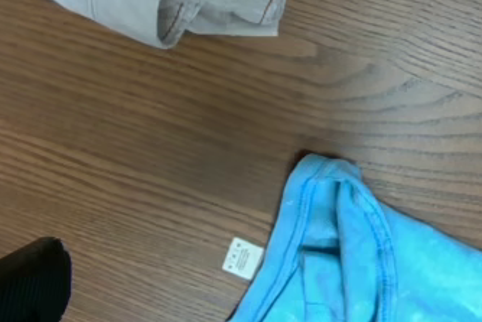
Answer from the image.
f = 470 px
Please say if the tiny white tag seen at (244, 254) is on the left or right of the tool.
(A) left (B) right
(A)
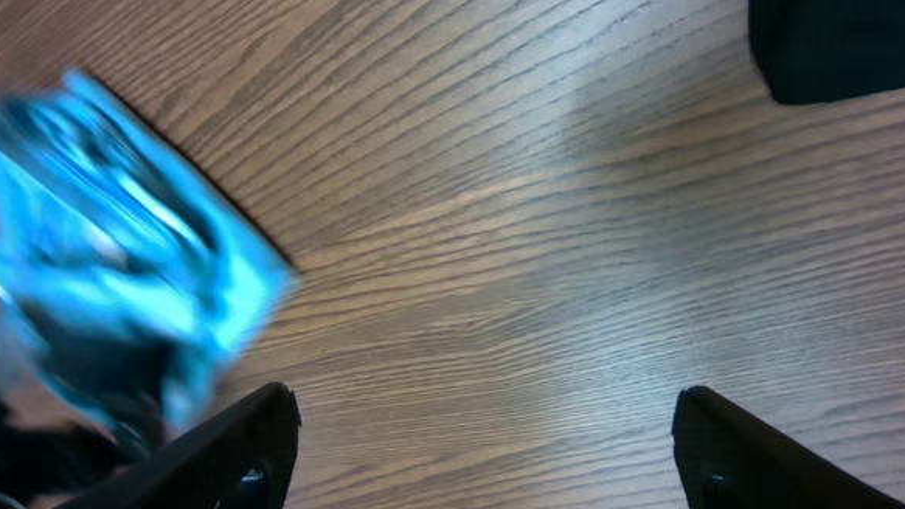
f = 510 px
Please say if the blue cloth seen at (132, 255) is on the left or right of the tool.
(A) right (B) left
(B)
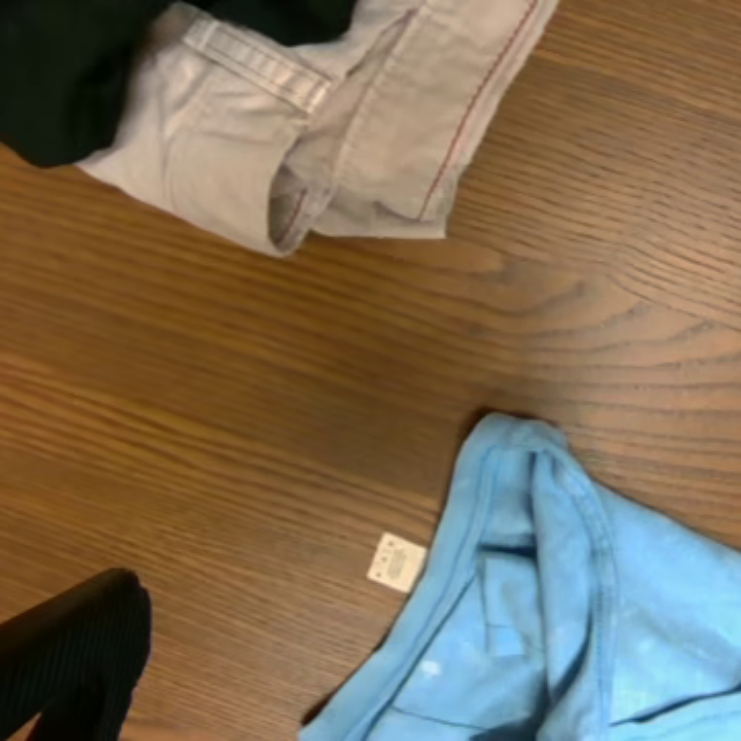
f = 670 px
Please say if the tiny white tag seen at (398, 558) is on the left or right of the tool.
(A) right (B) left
(B)
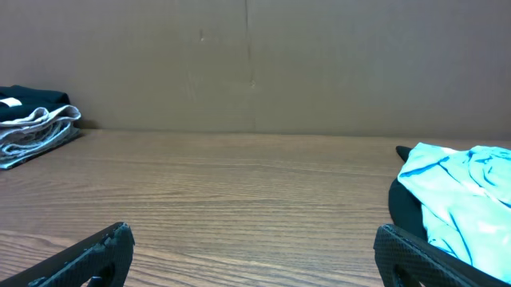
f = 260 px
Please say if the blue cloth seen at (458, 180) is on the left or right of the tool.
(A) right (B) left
(A)
